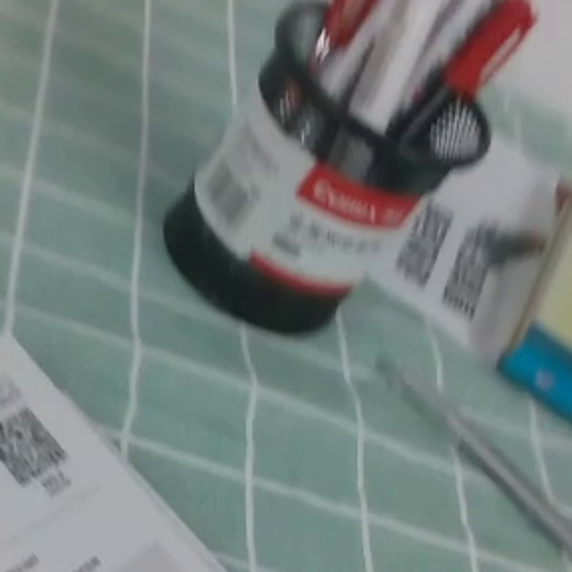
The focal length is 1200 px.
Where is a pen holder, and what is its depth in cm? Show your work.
Location: (279, 227)
Edge pixels: (229, 129), (393, 234)
Size in the image = sqrt((393 - 229)**2 + (234 - 129)**2) = 195 px
Real size ~ 7.4 cm
Depth = focal length * real size / size in the image = 1200 * 7.4 / 195 = 45.5 cm
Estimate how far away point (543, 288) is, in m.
0.577
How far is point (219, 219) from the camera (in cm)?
46.9
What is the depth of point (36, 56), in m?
0.550
